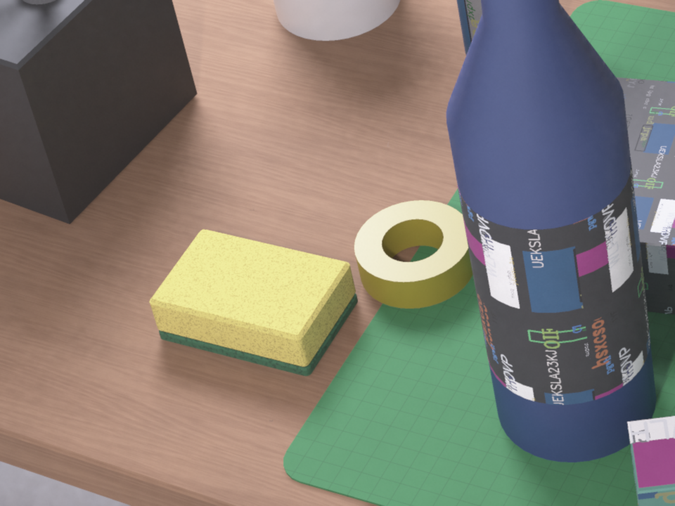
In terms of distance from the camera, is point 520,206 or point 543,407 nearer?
point 520,206

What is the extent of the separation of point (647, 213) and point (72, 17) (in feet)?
1.05

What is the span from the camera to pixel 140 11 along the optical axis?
1266mm

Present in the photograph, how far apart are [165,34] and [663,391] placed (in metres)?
0.36

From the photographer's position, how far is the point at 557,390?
1.05 meters

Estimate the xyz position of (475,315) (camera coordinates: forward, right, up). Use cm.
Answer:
(116.6, 6.9, -3.2)

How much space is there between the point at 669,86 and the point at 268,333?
245 millimetres

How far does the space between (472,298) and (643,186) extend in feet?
0.34

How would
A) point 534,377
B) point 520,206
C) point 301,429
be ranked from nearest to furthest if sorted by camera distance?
point 520,206 → point 534,377 → point 301,429

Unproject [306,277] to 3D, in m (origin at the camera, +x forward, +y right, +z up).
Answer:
(1.167, -0.015, -0.013)

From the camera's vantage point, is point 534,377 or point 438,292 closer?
point 534,377

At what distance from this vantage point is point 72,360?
119.4 cm

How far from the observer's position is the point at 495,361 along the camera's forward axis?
3.505 ft

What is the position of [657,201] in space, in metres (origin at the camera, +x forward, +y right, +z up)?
(1.135, 0.156, 0.025)

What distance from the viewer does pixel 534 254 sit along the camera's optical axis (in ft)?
3.27

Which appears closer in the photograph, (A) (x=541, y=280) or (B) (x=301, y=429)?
(A) (x=541, y=280)

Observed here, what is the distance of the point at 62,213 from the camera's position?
1265 mm

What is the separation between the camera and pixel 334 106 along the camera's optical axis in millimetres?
1307

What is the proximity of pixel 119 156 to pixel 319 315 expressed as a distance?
196 mm

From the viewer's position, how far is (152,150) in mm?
1305

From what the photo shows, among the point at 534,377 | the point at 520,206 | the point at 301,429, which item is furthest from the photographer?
the point at 301,429

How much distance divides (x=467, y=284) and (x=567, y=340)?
159 millimetres

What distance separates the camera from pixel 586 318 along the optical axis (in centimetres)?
102.2
